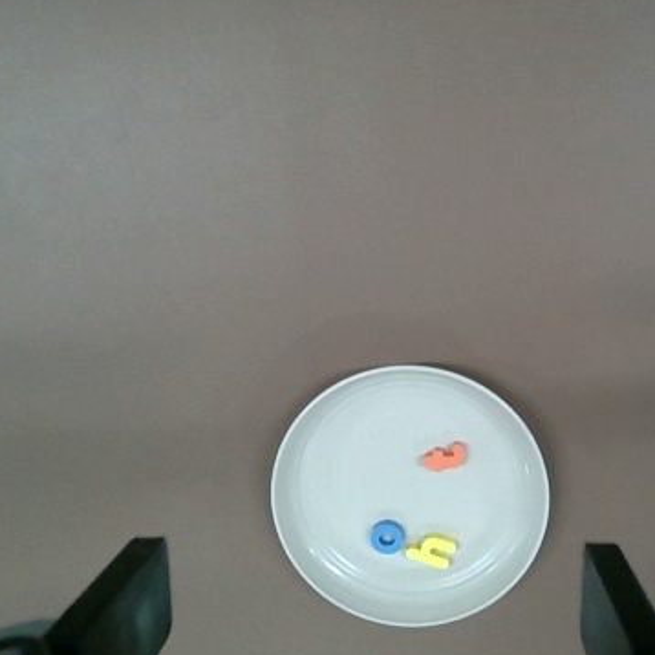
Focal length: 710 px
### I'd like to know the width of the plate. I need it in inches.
7.8

